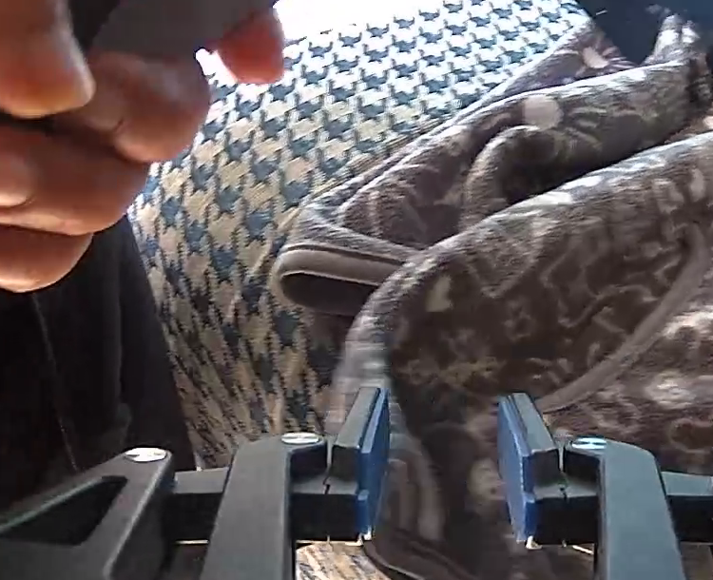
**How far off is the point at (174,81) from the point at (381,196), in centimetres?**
Estimated: 14.6cm.

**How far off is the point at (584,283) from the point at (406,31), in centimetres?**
Estimated: 25.1cm.

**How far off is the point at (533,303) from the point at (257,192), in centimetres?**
Estimated: 14.3cm.

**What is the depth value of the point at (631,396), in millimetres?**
Roughly 192mm.

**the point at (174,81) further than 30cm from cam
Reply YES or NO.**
NO

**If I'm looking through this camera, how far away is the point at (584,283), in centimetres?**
Estimated at 22.1cm.

